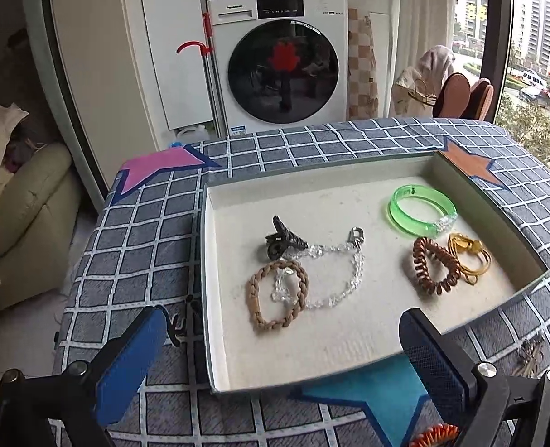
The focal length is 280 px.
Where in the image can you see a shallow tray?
[215, 281]

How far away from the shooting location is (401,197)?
290mm

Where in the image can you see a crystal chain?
(340, 277)

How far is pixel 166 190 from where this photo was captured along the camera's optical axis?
0.349 metres

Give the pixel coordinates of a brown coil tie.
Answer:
(435, 266)

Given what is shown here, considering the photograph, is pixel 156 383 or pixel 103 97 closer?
pixel 156 383

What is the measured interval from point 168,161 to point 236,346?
12.53 inches

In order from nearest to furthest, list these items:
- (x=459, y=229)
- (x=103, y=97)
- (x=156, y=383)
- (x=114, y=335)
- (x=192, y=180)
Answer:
(x=156, y=383), (x=114, y=335), (x=459, y=229), (x=192, y=180), (x=103, y=97)

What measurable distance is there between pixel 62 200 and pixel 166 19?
0.810 m

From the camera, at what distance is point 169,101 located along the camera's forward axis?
110.5 cm

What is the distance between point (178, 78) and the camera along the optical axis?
104.5cm

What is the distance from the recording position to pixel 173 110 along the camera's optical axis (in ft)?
3.730

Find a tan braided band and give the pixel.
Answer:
[276,300]

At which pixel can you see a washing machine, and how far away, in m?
(278, 64), 1.067 m

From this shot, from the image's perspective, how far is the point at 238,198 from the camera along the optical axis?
0.301 meters

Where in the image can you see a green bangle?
[422, 210]

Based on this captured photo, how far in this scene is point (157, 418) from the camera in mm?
149

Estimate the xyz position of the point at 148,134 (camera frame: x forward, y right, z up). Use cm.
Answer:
(88.9, -44.9, 31.6)

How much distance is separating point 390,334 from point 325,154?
10.57 inches

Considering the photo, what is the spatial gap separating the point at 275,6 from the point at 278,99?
43.3cm

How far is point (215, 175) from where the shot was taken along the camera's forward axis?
36.2 cm

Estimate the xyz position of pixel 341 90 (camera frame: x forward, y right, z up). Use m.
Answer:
(1.210, 0.317, 0.641)

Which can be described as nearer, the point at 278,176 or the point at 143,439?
the point at 143,439
